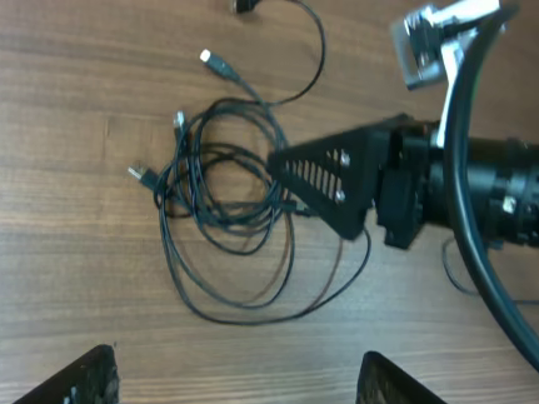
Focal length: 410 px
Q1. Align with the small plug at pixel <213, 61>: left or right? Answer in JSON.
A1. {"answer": "left"}

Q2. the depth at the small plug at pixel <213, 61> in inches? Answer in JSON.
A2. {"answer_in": 14.7}

